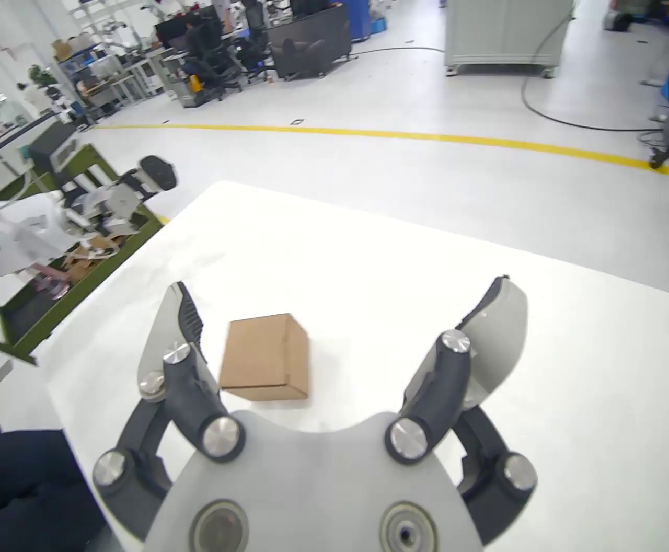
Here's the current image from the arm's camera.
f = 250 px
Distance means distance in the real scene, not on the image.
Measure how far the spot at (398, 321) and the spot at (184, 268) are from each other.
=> From the spot at (398, 321) to the spot at (184, 268) it is 0.438 metres.
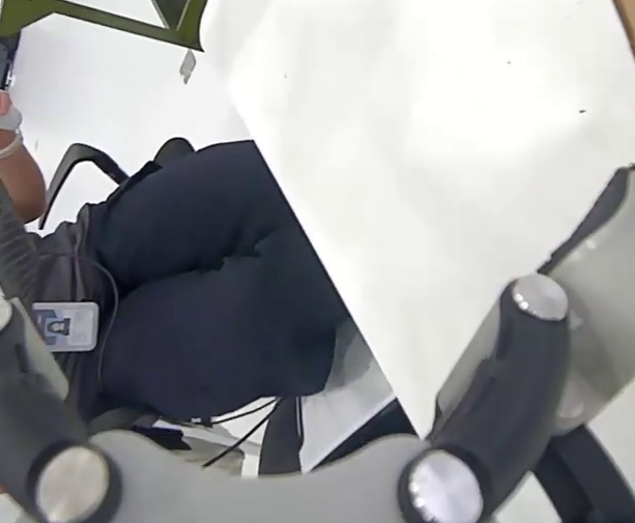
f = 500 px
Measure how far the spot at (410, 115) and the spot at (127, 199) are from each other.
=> From the spot at (410, 115) to the spot at (127, 199) it is 0.561 metres.
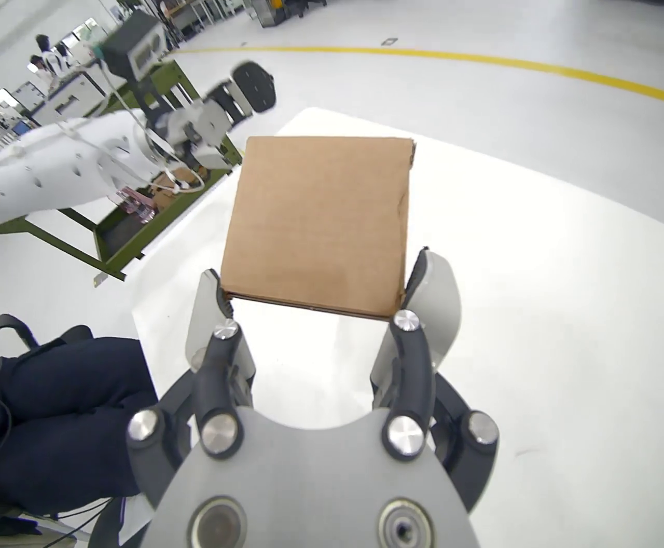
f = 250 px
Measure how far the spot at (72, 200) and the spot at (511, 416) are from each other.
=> From the spot at (72, 200) to the spot at (511, 416) it is 0.614 metres.
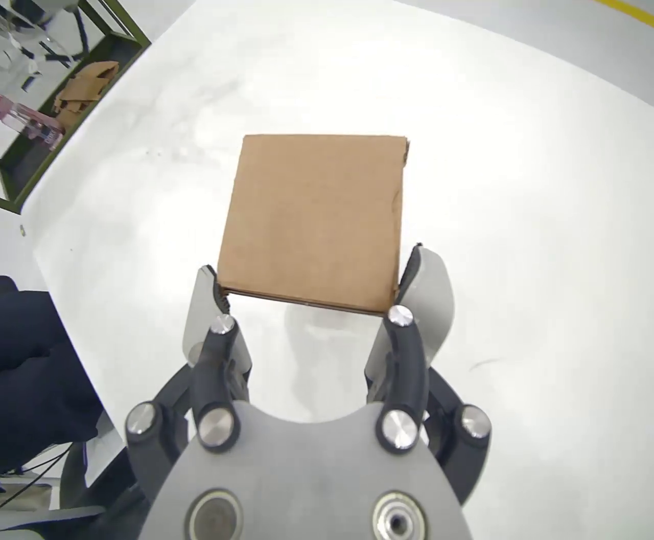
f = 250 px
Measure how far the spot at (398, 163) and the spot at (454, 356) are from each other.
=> From the spot at (398, 163) to the spot at (454, 356) it is 0.162 metres.
